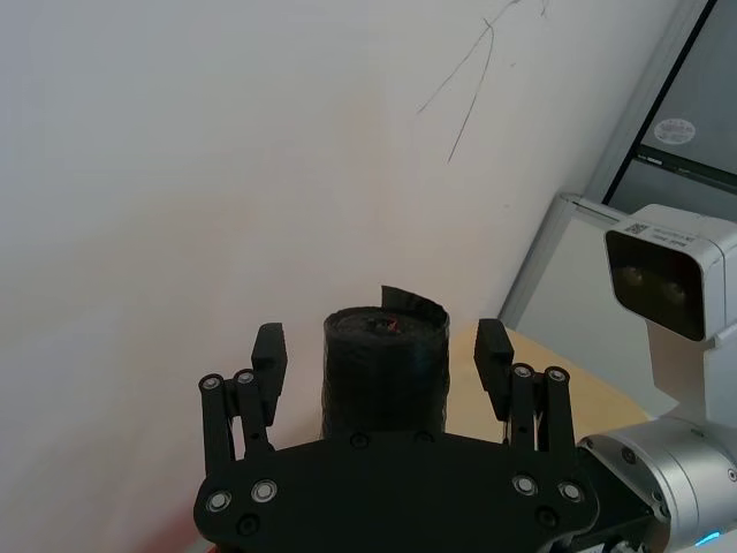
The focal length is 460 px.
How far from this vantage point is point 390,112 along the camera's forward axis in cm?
30.3

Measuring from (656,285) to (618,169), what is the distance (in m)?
1.069

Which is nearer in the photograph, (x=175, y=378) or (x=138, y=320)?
(x=138, y=320)

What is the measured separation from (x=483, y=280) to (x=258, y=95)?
1.961 feet

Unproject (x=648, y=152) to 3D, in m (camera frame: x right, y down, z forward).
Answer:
(0.659, -0.294, 1.052)

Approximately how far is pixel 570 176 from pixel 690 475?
2.674ft

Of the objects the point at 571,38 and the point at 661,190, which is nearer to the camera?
the point at 571,38

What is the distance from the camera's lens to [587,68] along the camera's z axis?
2.081 ft

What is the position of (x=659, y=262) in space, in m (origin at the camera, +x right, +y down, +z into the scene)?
(0.109, -0.006, 0.168)

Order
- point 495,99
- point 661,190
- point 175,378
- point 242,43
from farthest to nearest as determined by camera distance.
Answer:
1. point 661,190
2. point 495,99
3. point 175,378
4. point 242,43

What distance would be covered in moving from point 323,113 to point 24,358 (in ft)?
0.599

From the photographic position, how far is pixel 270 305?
300 mm

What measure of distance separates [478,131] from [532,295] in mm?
619

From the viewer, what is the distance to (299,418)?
428mm

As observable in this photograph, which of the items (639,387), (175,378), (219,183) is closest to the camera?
(219,183)

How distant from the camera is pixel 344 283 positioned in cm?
37.1

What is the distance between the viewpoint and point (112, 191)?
0.178 meters

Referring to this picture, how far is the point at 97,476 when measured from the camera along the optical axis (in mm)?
246

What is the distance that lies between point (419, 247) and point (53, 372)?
335 mm

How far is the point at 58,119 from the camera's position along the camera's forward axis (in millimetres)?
151

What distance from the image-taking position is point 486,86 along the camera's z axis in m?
0.400

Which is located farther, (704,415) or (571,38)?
(571,38)

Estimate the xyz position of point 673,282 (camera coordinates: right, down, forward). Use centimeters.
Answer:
(11.4, 0.2, 16.8)
